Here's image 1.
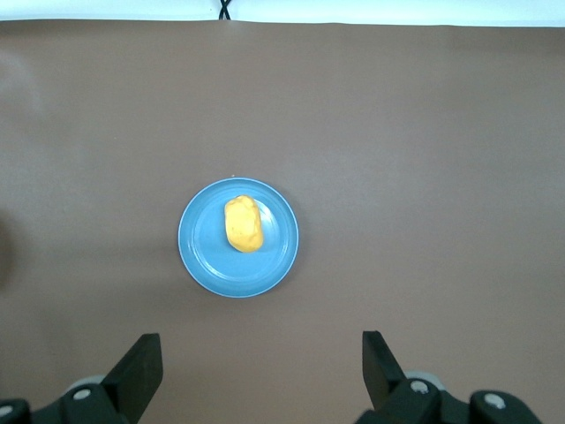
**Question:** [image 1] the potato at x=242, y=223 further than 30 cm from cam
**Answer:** yes

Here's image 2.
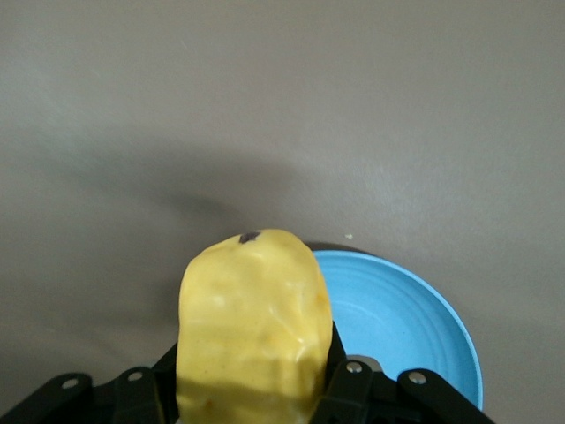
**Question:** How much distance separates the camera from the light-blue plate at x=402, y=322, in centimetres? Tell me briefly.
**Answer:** I'd say 23.2 cm.

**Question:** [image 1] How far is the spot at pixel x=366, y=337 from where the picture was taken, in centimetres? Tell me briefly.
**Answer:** About 14.0 cm.

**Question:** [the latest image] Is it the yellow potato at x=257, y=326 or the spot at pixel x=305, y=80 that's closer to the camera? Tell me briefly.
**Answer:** The yellow potato at x=257, y=326, by the look of it.

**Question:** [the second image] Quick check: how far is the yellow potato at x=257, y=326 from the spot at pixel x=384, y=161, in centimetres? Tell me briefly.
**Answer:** The distance is about 16.0 cm.

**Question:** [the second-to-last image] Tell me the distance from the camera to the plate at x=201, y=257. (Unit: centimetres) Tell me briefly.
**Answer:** Depth: 57.0 cm.

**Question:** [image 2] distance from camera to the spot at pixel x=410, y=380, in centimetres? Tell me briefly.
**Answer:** It's 10.4 cm away.

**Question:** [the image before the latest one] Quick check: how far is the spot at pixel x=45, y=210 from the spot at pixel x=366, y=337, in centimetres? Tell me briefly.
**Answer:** They're about 61.9 cm apart.

